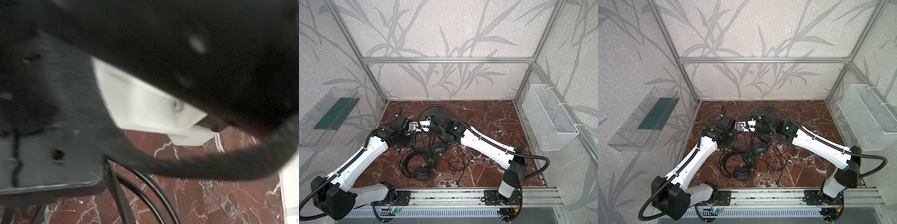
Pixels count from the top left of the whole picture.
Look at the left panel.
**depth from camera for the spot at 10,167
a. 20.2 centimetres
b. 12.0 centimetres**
b.

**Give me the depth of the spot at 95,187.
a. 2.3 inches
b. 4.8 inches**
b.

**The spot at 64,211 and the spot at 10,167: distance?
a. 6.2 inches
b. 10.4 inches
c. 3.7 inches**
b.

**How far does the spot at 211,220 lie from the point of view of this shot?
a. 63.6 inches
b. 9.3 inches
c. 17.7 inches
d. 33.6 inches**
c.

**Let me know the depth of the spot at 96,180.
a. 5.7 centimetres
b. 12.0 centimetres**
b.

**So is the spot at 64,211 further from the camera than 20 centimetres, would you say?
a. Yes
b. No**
a.

